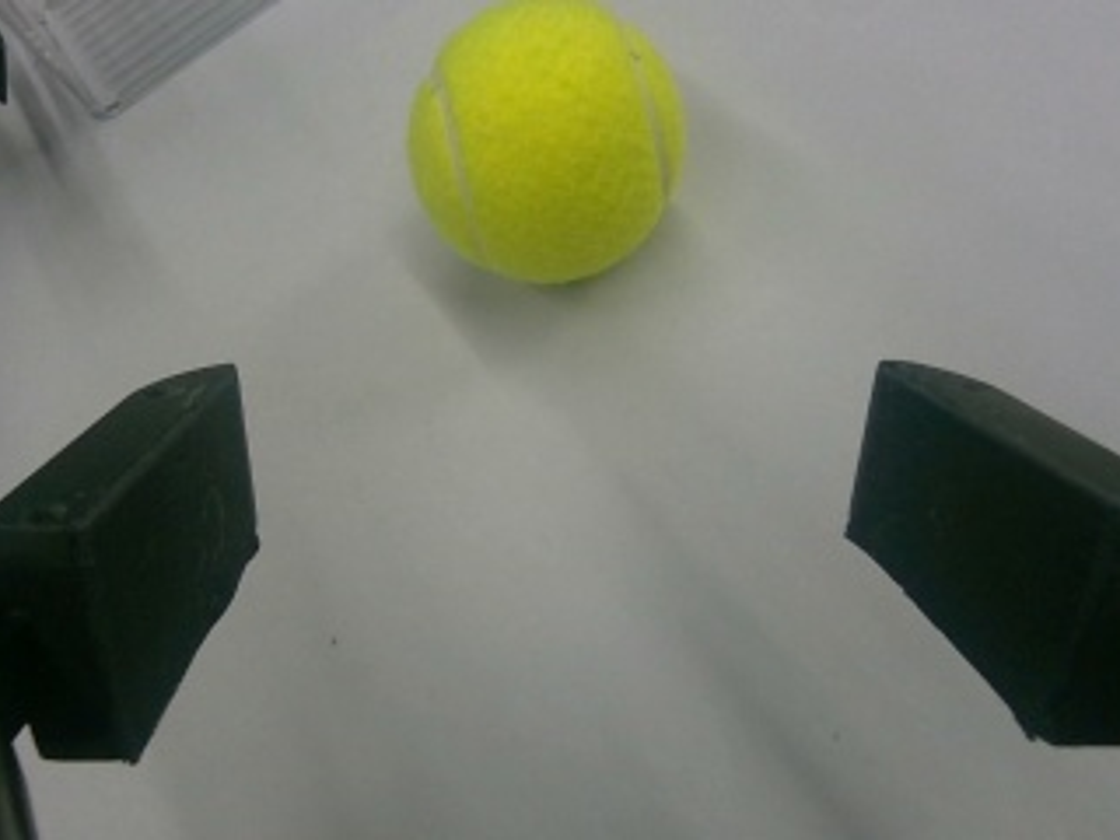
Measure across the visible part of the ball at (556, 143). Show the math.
True span ≈ 6.2 cm
Endpoints: (407, 143), (680, 143)
Apparent span = 680 − 407 = 273 px
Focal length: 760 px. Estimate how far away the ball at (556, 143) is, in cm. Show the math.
Depth = focal length × true span ÷ apparent span = 760 × 6.2 ÷ 273 = 17.3 cm
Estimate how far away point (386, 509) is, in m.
0.20
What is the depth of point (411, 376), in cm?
21.1
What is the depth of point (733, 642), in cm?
16.2
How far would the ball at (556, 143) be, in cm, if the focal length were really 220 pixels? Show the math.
Depth = focal length × true span ÷ apparent span = 220 × 6.2 ÷ 273 = 5.0 cm
